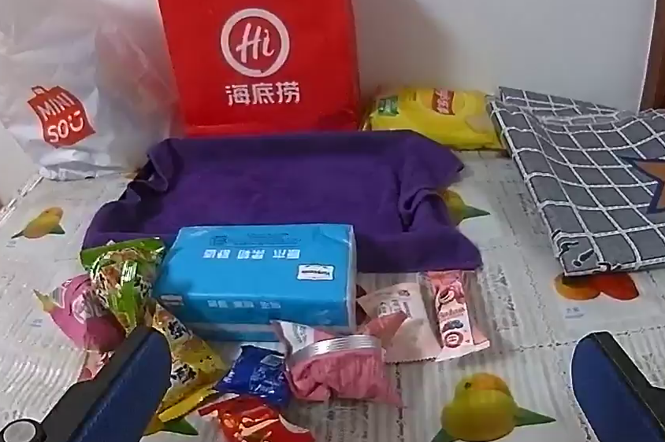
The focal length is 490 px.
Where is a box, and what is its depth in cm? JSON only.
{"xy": [227, 279], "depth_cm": 35.0}
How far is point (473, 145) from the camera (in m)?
0.602
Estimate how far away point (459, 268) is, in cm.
42.9
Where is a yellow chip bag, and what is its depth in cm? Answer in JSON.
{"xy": [455, 119], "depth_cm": 60.8}
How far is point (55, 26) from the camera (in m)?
0.468
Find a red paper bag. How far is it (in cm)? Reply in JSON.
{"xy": [258, 16], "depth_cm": 52.0}
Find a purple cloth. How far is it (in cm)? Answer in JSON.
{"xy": [376, 183], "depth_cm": 54.5}
